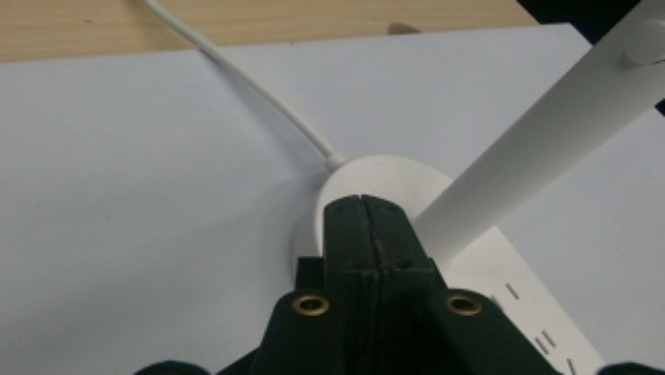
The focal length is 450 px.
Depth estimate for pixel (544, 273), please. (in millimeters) 262 mm.
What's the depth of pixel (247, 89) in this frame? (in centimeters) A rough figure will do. 25 cm.
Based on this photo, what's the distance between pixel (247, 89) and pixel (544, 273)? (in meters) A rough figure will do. 0.20 m.
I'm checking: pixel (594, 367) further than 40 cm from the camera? No.
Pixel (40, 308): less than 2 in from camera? No.
